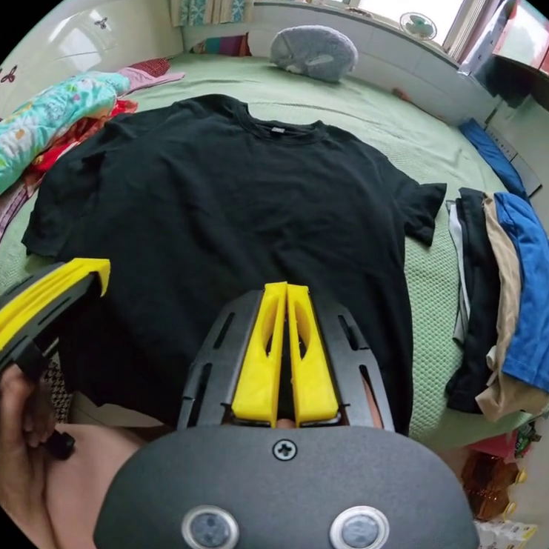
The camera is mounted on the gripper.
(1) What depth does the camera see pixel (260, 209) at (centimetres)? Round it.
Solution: 29 cm.
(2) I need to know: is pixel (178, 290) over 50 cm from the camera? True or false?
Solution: False.
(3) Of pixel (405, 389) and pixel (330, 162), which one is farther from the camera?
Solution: Pixel (330, 162).
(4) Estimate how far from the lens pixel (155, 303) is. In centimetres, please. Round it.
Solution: 20 cm.
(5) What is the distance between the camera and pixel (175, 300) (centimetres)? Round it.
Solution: 21 cm.
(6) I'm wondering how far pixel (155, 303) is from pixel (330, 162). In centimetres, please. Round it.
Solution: 37 cm.
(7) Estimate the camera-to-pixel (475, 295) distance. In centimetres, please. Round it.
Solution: 21 cm.
